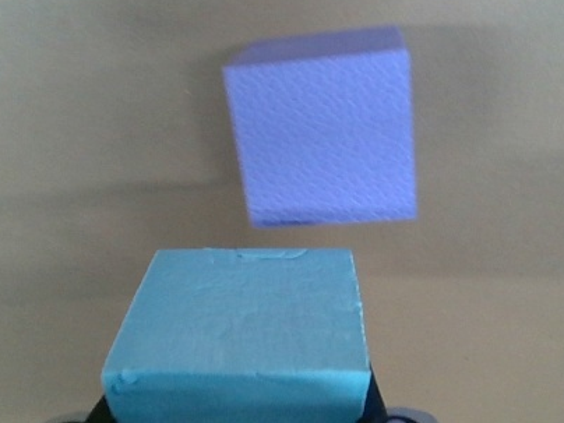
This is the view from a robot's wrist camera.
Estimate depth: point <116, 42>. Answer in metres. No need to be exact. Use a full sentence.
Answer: From the lens, point <116, 42> is about 0.22 m away.
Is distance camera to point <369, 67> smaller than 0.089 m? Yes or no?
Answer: No
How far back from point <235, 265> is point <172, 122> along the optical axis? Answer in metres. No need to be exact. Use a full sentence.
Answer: Taking point <235, 265> as the reference, point <172, 122> is farther away by 0.07 m.
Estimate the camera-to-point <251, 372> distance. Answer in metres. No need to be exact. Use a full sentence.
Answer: Looking through the camera, point <251, 372> is about 0.12 m away.
